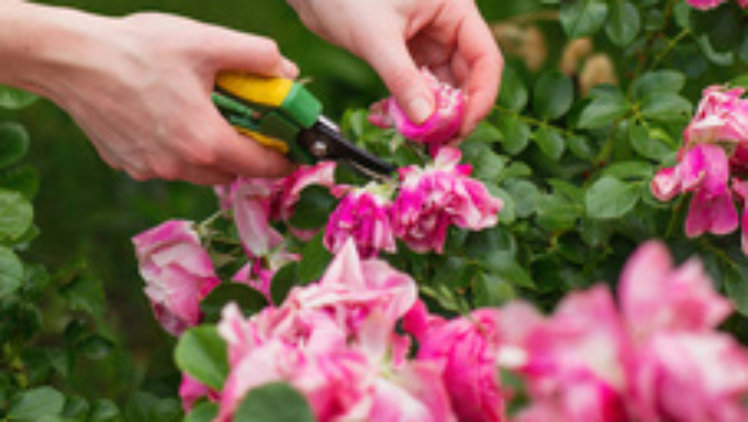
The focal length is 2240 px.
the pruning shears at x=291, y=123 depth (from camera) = 126.7cm
